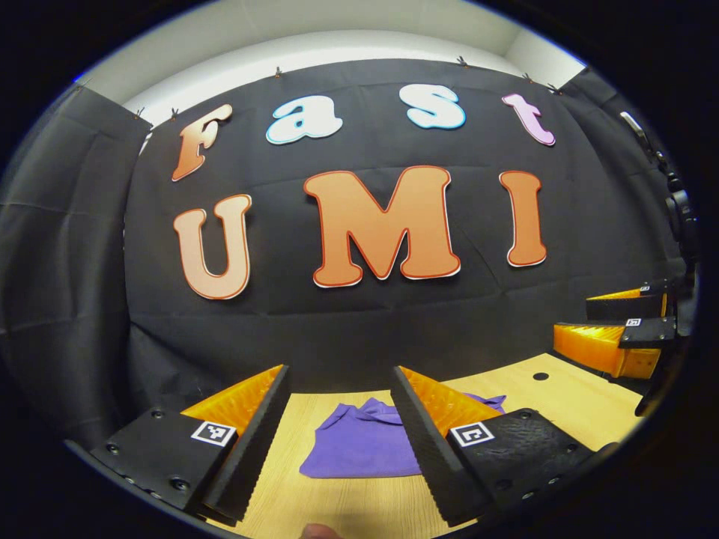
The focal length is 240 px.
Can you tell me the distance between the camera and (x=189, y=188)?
63.1 centimetres

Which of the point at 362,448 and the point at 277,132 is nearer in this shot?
the point at 362,448

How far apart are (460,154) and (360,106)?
349 mm

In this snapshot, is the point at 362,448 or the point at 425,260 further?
the point at 425,260

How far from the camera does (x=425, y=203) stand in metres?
0.585

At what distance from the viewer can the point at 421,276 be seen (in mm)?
613

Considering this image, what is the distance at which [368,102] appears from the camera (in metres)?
0.582

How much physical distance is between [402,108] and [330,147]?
0.273m

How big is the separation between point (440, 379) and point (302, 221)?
697 millimetres

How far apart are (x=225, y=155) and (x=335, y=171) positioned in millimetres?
398

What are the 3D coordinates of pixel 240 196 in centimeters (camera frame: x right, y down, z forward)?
(-34.9, -25.1, 62.2)

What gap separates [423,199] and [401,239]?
13.3cm

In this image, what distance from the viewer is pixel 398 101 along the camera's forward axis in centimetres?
57.2

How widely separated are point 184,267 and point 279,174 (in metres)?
0.463

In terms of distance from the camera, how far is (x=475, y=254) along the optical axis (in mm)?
588

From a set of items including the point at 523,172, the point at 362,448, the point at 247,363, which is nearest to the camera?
the point at 362,448

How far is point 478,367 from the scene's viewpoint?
0.672m

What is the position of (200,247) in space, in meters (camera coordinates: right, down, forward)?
(-0.500, -0.083, 0.635)

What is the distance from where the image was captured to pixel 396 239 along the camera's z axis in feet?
1.990

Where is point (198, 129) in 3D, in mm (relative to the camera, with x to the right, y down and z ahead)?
(-605, -625, 614)

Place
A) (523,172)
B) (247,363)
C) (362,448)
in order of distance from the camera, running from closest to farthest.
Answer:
(362,448) → (523,172) → (247,363)

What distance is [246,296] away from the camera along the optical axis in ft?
2.102
